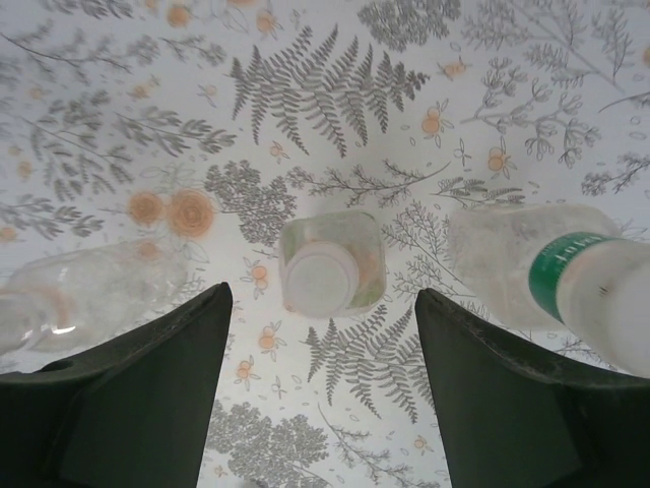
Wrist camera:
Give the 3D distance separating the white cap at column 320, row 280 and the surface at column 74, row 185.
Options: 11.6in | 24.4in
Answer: 11.6in
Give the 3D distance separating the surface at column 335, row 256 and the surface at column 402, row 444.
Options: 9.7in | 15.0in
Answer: 9.7in
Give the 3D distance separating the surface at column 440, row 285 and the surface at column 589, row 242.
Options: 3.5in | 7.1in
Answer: 7.1in
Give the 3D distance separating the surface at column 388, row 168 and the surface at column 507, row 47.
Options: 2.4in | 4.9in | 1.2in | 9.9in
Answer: 4.9in
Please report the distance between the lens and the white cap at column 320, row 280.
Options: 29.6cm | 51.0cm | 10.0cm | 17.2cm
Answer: 17.2cm
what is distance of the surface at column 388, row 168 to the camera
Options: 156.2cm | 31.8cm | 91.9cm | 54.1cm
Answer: 31.8cm
